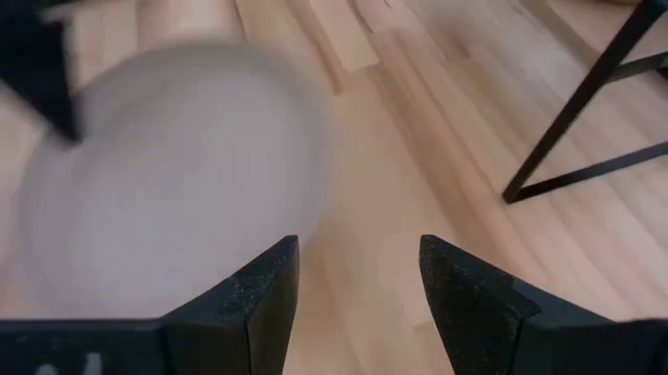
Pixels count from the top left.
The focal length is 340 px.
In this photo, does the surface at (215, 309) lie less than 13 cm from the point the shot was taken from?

yes

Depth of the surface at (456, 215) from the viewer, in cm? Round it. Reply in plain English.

The camera is separated from the surface at (456, 215) by 29 cm.

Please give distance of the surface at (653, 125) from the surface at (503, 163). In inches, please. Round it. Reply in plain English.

Measured in 3D, the distance from the surface at (653, 125) to the surface at (503, 163) is 6 in.

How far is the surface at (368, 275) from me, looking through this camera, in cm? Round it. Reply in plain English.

The distance from the camera to the surface at (368, 275) is 27 cm.

